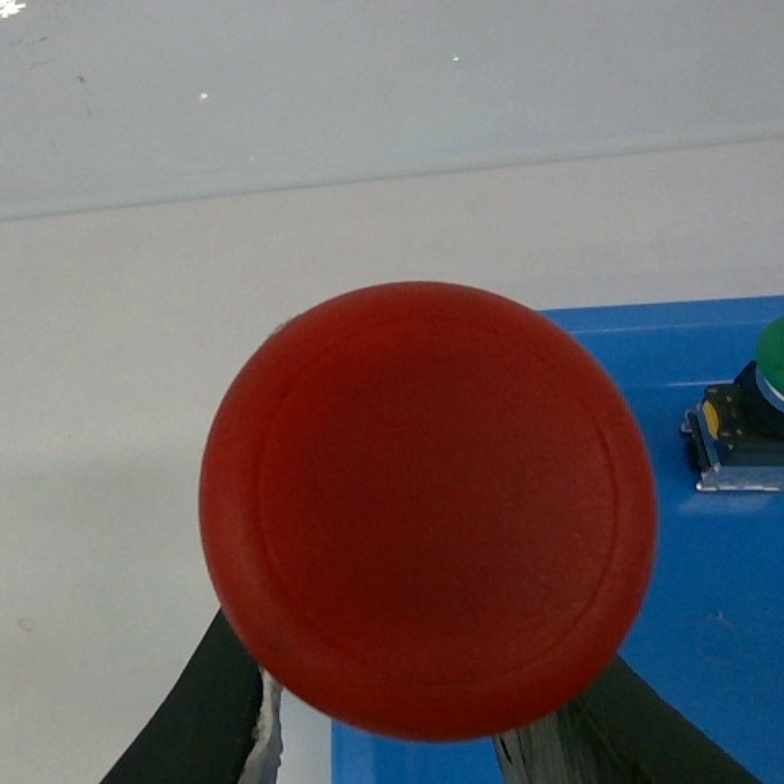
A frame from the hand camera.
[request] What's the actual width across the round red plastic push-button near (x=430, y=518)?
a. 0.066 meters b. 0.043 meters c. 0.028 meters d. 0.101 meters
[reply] b. 0.043 meters
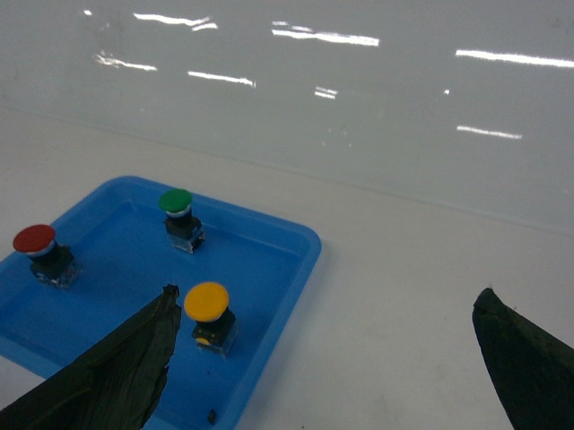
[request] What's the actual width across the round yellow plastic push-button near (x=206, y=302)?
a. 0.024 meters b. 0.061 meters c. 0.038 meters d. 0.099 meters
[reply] c. 0.038 meters
